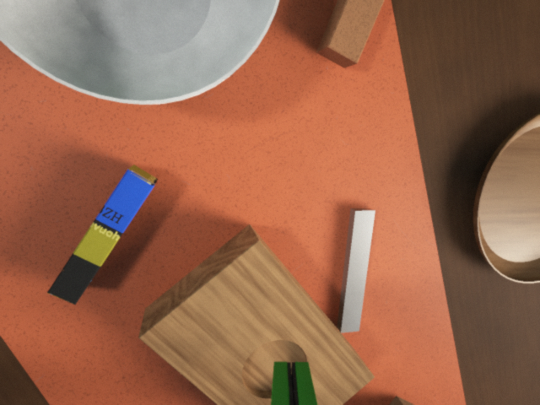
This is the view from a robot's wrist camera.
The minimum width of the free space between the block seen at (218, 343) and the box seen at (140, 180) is 4 cm.
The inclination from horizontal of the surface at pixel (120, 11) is 0 degrees.
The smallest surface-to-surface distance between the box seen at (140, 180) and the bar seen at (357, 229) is 14 cm.
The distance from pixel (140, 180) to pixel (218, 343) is 11 cm.
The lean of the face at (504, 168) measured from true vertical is 90 degrees.
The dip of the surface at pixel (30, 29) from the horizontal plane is 61 degrees.
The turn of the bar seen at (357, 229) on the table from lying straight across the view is 87 degrees.
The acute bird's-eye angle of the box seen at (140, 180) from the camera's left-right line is 54 degrees.
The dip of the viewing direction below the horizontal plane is 71 degrees.
